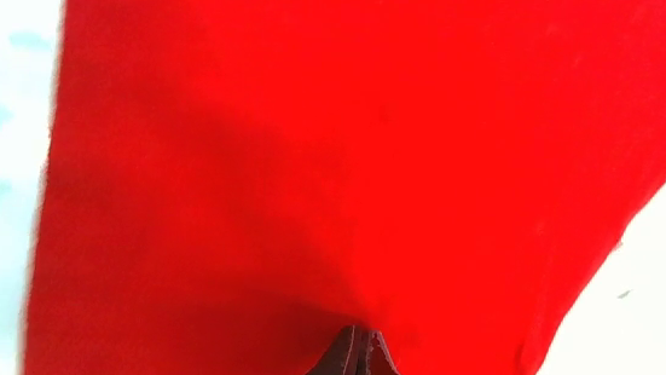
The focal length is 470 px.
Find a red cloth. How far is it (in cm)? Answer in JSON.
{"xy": [412, 151], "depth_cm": 13.6}
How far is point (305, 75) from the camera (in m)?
0.12
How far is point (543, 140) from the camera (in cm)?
14.6
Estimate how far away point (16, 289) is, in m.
0.12
